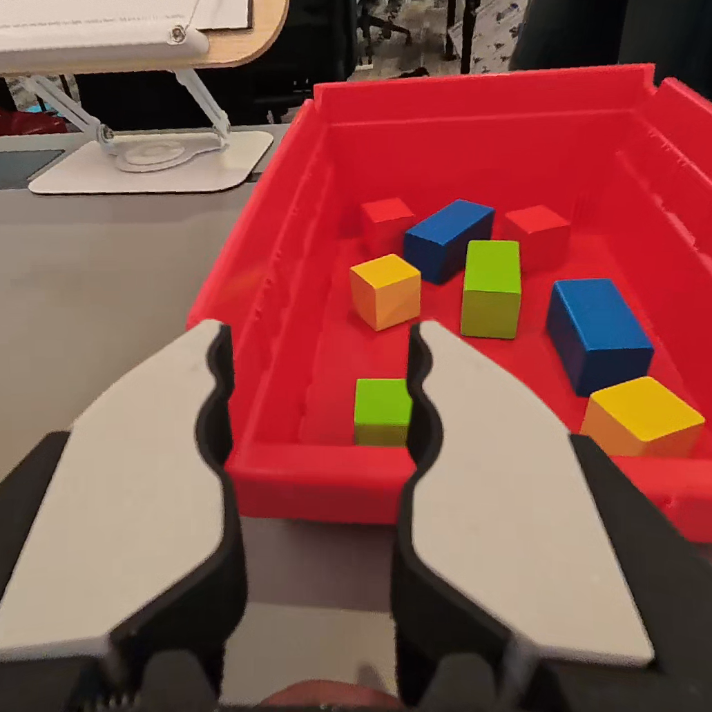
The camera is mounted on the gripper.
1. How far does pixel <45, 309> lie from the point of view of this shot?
That's 36.9 centimetres.
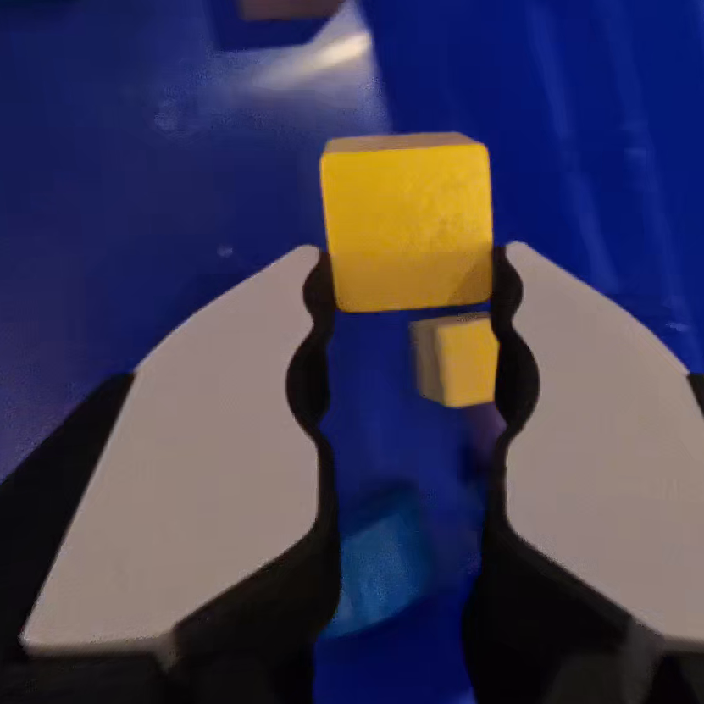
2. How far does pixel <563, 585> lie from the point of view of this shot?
That's 6.7 centimetres.
